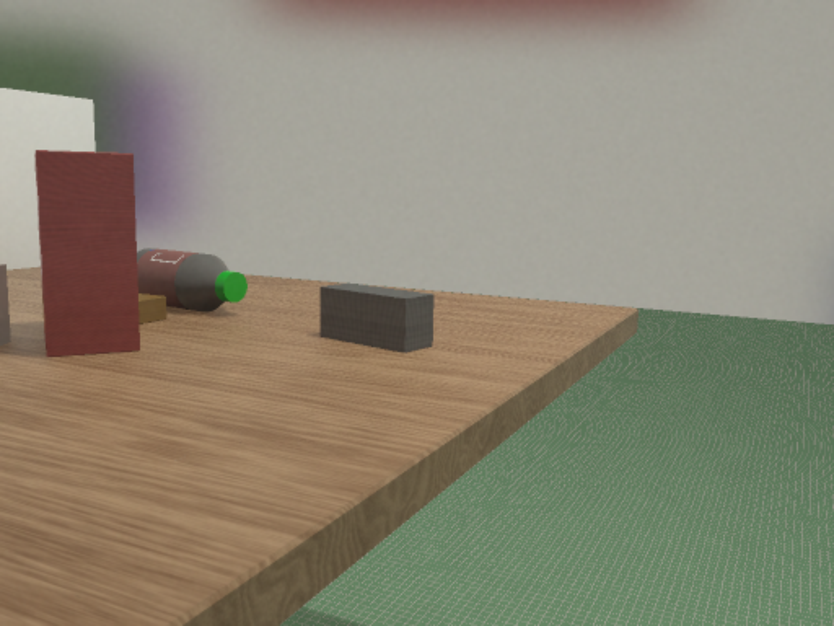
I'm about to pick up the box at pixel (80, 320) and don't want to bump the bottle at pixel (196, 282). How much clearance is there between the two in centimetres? around 8 cm
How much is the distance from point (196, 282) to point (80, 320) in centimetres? around 19 cm
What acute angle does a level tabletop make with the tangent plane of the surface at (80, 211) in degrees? around 90 deg
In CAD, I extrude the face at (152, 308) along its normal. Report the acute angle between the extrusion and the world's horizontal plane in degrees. around 1 deg
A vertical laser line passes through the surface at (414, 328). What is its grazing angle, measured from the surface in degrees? around 0 deg
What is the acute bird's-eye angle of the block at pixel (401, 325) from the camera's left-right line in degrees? around 39 deg
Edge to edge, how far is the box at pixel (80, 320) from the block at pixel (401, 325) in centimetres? around 15 cm
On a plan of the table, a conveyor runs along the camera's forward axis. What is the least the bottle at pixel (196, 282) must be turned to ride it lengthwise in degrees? around 54 deg
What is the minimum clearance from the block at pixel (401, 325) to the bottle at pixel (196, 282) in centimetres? around 13 cm
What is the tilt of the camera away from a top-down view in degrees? around 81 deg
